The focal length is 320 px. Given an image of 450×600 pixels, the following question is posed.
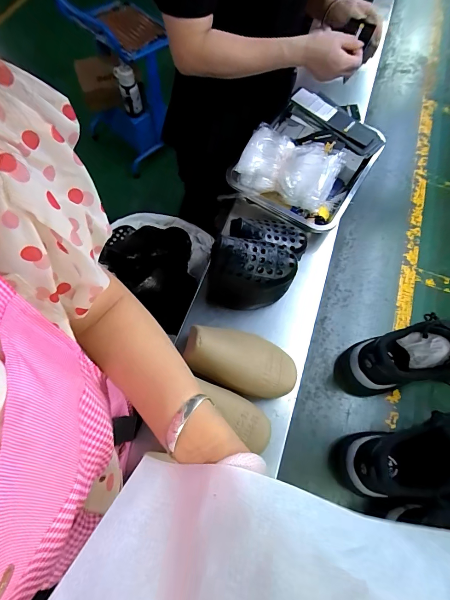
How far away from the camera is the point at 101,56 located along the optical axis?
4.628 ft

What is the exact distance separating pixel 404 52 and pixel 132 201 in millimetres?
1240

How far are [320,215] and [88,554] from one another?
2.182 ft

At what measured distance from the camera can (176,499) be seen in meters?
0.245

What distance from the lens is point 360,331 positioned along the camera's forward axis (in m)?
0.635

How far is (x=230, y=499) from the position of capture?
22.1 cm

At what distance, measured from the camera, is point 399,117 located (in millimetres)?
955

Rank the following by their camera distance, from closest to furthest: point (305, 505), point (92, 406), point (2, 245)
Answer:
1. point (2, 245)
2. point (305, 505)
3. point (92, 406)

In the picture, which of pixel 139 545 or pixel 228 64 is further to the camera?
pixel 228 64

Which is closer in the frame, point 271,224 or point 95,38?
point 271,224

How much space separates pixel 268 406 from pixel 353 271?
0.345 m

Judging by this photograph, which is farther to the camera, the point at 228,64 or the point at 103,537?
the point at 228,64

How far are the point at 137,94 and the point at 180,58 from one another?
0.962m

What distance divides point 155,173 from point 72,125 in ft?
4.527

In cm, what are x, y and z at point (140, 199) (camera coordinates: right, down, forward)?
(-43.0, -50.9, 162.7)

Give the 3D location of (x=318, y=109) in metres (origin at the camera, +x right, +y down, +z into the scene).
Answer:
(0.214, -0.438, 0.737)

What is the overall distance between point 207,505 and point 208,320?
0.406 metres

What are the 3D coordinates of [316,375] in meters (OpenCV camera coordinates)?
(0.172, 0.141, 0.600)

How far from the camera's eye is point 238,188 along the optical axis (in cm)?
68.7

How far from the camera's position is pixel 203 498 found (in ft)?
0.761

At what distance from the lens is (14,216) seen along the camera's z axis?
0.581ft

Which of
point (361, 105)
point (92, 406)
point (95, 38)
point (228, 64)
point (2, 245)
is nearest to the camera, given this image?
point (2, 245)

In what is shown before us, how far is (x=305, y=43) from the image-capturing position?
0.552 metres
